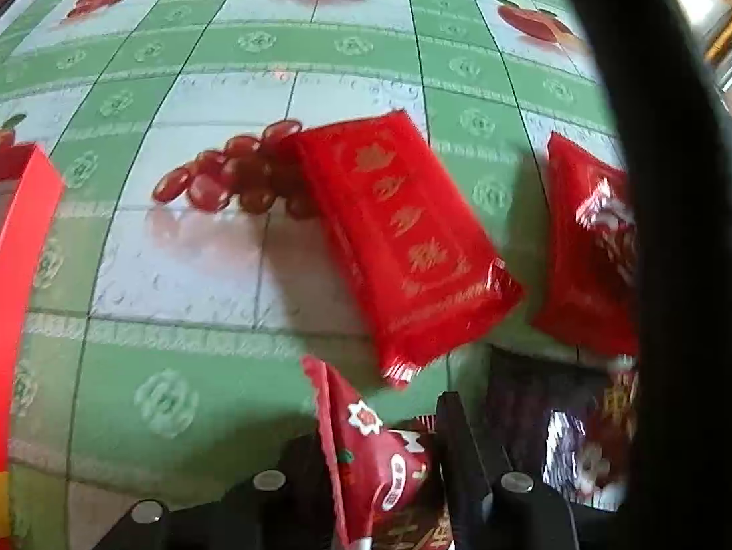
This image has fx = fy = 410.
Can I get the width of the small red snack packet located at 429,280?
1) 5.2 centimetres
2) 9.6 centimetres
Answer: 1)
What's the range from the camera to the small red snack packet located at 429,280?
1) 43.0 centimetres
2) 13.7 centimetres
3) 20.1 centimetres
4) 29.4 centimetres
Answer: 2)
